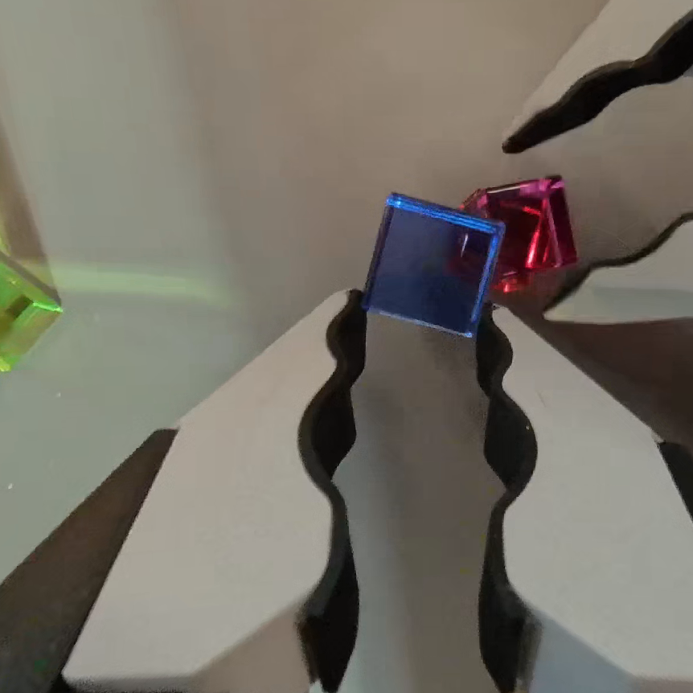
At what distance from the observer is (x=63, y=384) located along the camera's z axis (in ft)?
0.691

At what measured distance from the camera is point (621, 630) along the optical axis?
0.064 meters

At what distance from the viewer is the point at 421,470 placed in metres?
0.219

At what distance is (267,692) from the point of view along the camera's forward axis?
0.226 ft

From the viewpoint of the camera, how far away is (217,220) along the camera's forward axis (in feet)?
0.707

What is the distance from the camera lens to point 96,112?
0.700 feet

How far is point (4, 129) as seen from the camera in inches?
8.31
